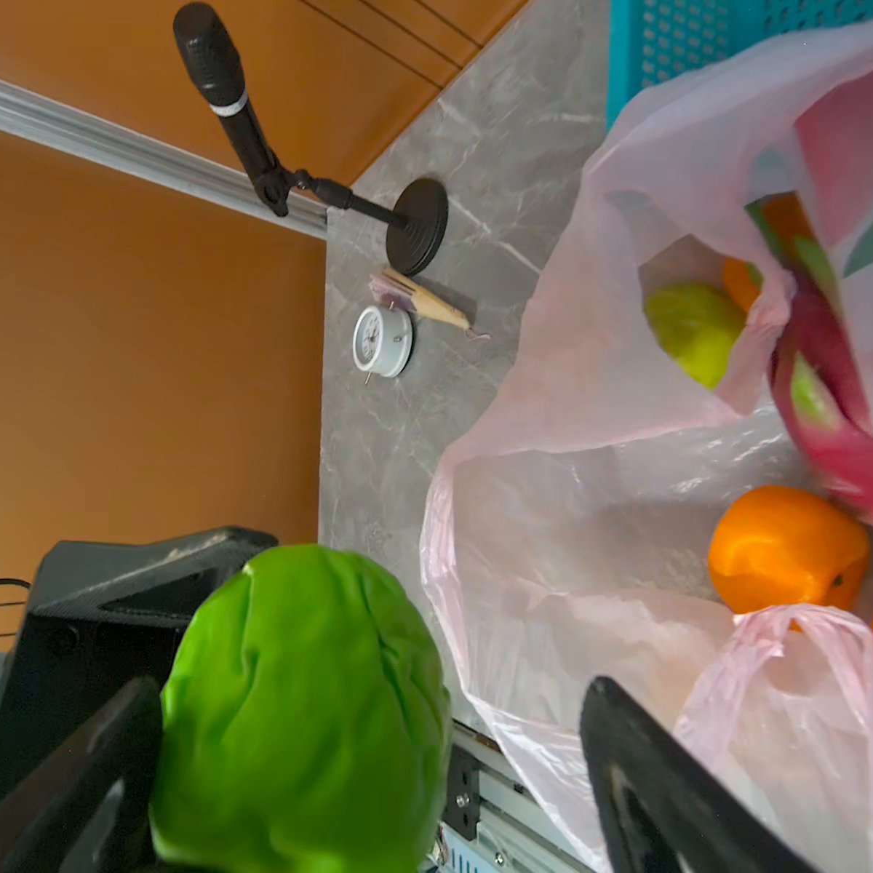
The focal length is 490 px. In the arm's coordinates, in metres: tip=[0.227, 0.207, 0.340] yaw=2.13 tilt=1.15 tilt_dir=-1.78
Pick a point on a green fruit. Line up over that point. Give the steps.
Green fruit: pixel (308, 707)
Spot straight below the gripper: (366, 702)
Offset right in the image ≈ 0.001 m
Offset up in the image ≈ 0.001 m
Image right, in the arm's axes = (cos(yaw), sin(yaw)) = (cos(2.13), sin(2.13)) = (-0.531, 0.848)
Image up, in the arm's axes = (-sin(yaw), cos(yaw)) = (-0.848, -0.531)
Move = offset right × image right + offset up × image up = 0.001 × (-0.531, 0.848) + 0.001 × (-0.848, -0.531) = (-0.001, 0.000) m
Target = tip + move = (0.227, 0.207) + (-0.001, 0.000) = (0.226, 0.207) m
Distance to move = √((-0.001)² + 0.000²) = 0.001 m
Lined up before moving (within 0.02 m)? 0.001 < 0.02, so yes
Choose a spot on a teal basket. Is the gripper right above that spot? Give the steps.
Teal basket: pixel (671, 38)
Spot straight below the gripper: (366, 702)
Offset right in the image ≈ -0.025 m (measured parallel to the ground, though from here the point appears right of the landing spot)
Offset up in the image ≈ 0.328 m
Image right, in the arm's axes = (cos(yaw), sin(yaw)) = (cos(2.13), sin(2.13)) = (-0.531, 0.848)
Image up, in the arm's axes = (-sin(yaw), cos(yaw)) = (-0.848, -0.531)
Move = offset right × image right + offset up × image up = -0.025 × (-0.531, 0.848) + 0.328 × (-0.848, -0.531) = (-0.265, -0.195) m
Target = tip + move = (0.227, 0.207) + (-0.265, -0.195) = (-0.038, 0.012) m
Distance to move = √((-0.265)² + (-0.195)²) = 0.329 m
Lined up (within 0.02 m)? 0.329 ≥ 0.02, so no
